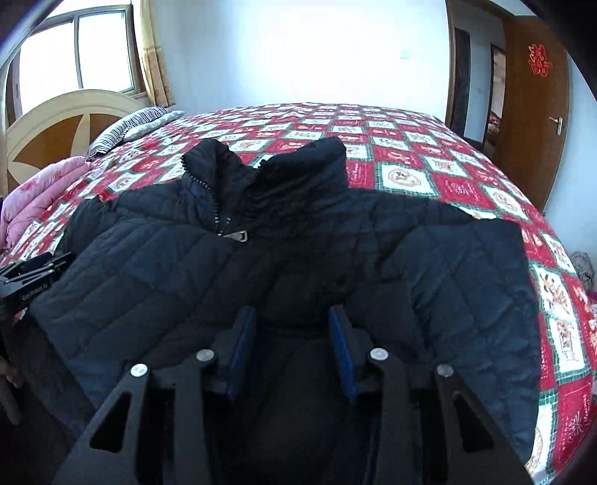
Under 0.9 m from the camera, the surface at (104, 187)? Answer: Yes.
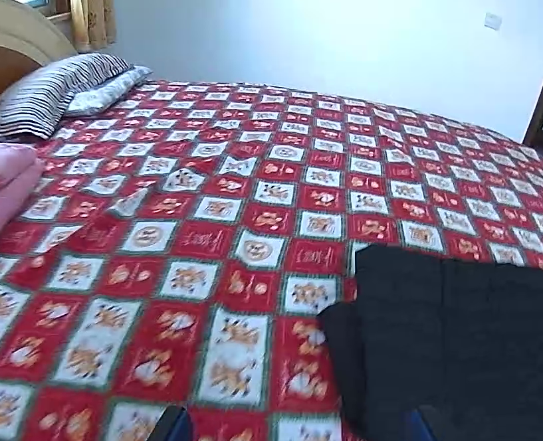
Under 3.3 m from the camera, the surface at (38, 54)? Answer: Yes.
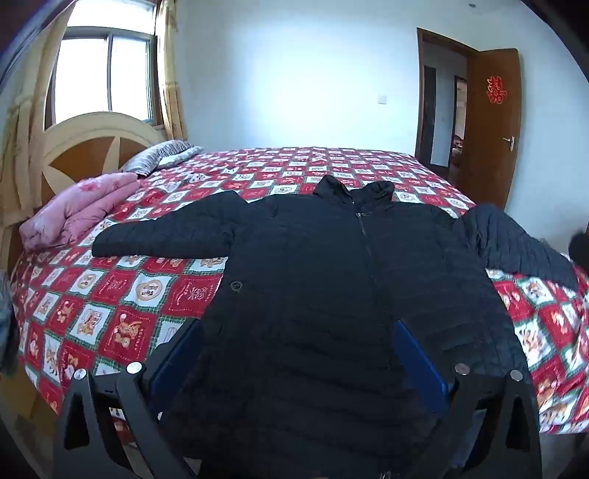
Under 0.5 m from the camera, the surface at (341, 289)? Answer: Yes.
